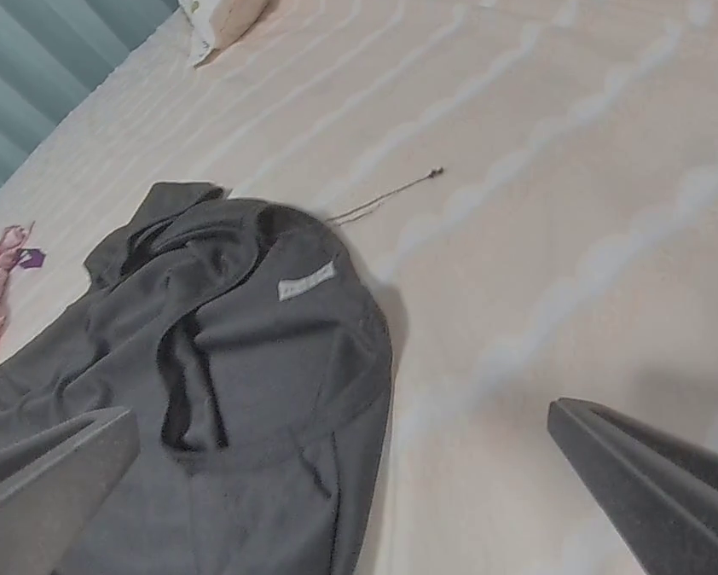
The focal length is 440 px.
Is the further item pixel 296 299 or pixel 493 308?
pixel 296 299

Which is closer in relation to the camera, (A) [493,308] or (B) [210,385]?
(A) [493,308]

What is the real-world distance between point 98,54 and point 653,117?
1.676 meters

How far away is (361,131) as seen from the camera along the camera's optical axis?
29.5cm

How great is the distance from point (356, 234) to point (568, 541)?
0.581 feet

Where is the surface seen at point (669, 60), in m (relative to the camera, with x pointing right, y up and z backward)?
(0.170, 0.112, -0.188)

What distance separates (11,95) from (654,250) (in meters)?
1.848

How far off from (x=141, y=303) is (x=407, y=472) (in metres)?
0.239

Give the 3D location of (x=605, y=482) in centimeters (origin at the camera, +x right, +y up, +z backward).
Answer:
(4.8, -3.9, -7.9)

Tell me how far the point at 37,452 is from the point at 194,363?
18.8 centimetres

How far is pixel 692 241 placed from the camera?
0.151m

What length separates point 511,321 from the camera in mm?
181

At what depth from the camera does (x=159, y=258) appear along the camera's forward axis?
0.320 meters

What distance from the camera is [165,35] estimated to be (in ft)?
2.776

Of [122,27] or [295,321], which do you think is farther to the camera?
[122,27]

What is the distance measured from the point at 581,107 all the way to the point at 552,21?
91 millimetres

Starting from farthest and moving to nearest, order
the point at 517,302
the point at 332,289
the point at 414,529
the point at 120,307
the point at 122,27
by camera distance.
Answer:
the point at 122,27 > the point at 120,307 > the point at 332,289 > the point at 517,302 > the point at 414,529

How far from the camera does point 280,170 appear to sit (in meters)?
0.318

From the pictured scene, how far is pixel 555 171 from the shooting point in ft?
0.660

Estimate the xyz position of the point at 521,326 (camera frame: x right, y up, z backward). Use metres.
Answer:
(0.066, -0.017, -0.178)

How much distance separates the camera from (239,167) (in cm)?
35.4

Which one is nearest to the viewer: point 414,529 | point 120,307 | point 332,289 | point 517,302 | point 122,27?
point 414,529

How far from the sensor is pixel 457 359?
18.5cm
